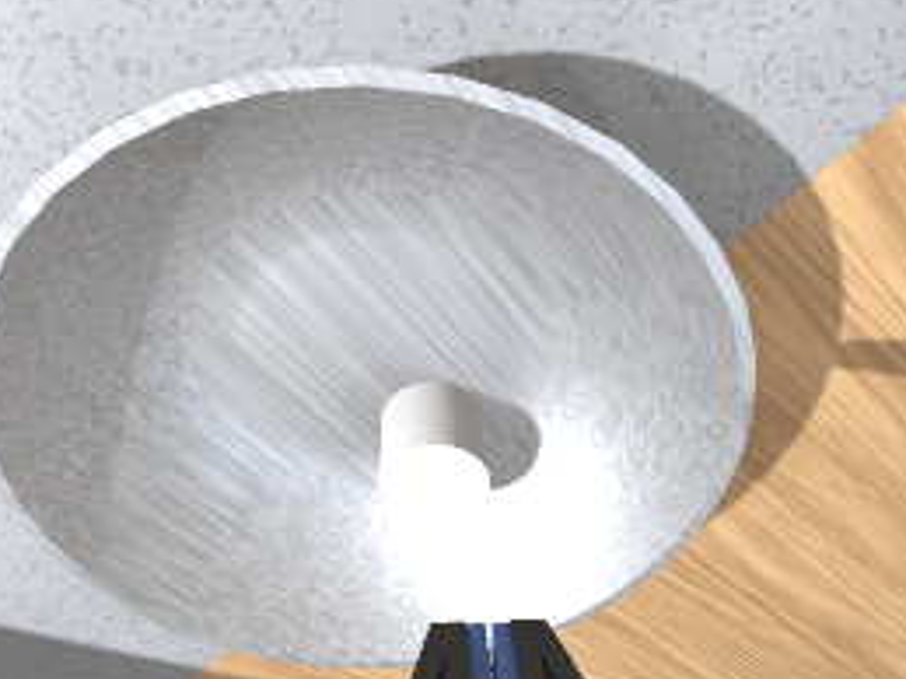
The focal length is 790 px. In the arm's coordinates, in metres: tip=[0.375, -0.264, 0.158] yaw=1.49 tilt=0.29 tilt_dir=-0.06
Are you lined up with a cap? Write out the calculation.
Cap: at (432, 453)
Spot straight below the gripper: (443, 224)
Offset right in the picture ≈ -0.004 m
Offset up in the picture ≈ -0.045 m
Picture right, in the arm's axes = (cos(yaw), sin(yaw)) = (cos(1.49), sin(1.49)) = (0.081, 0.997)
Picture up, in the arm's axes = (-sin(yaw), cos(yaw)) = (-0.997, 0.081)
Move = offset right × picture right + offset up × picture up = -0.004 × (0.081, 0.997) + (-0.045) × (-0.997, 0.081) = (0.045, -0.008) m
Goal = tip + move = (0.375, -0.264) + (0.045, -0.008) = (0.420, -0.272) m
Length of the move = √(0.045² + (-0.008)²) = 0.046 m
Lined up (within 0.02 m)? 0.046 ≥ 0.02, so no
